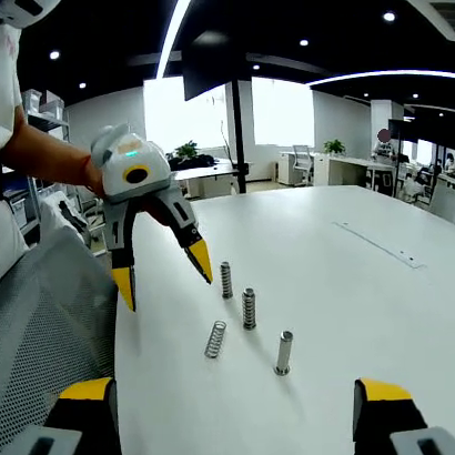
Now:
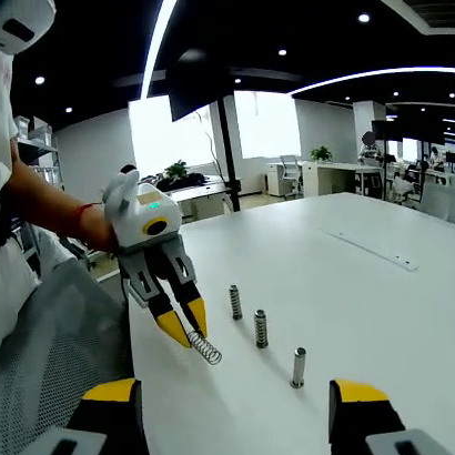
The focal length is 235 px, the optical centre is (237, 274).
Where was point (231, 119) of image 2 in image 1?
[245, 104]
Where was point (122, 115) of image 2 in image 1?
[136, 94]
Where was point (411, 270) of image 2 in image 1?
[415, 267]
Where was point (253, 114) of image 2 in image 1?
[270, 102]
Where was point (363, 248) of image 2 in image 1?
[368, 240]
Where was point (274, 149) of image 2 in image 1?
[287, 138]
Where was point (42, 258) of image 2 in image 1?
[42, 228]
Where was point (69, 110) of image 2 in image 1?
[83, 85]
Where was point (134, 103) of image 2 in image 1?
[150, 82]
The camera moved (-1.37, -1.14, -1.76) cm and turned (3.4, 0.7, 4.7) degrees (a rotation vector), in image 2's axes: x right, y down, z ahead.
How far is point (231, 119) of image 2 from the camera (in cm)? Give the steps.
Match in image 1: (245, 104)
Lens distortion: too large to triangulate
Depth by eye ≈ 427.7 cm
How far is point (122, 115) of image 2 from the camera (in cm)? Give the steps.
Match in image 1: (136, 94)
Lens distortion: too large to triangulate
Depth by eye ≈ 341.9 cm
